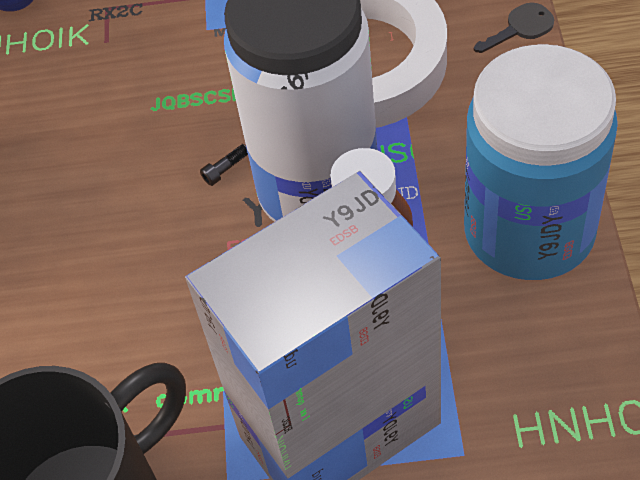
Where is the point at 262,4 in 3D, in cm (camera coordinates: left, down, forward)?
(2.8, -11.6, 57.1)

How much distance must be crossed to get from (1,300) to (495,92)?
1.005 ft

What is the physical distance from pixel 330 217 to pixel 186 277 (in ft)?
0.21

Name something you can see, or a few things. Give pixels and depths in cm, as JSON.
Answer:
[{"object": "mug", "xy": [80, 424], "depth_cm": 58.7}]

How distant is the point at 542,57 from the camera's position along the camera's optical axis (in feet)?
1.90

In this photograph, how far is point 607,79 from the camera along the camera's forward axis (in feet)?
1.86

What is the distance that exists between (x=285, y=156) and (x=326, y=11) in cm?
8.4

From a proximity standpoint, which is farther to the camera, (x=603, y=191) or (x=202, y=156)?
(x=202, y=156)

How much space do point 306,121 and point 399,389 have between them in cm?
14.4

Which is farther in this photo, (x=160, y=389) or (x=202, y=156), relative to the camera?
(x=202, y=156)

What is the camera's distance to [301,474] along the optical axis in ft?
1.77

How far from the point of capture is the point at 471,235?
0.64 metres

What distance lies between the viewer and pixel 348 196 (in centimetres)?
49.1

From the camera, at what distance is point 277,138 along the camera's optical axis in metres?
0.60

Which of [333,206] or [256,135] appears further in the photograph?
[256,135]

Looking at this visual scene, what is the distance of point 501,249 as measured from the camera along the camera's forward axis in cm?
62.4

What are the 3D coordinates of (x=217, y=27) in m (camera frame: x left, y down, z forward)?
(0.068, -0.142, 0.776)

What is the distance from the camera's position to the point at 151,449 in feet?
2.00
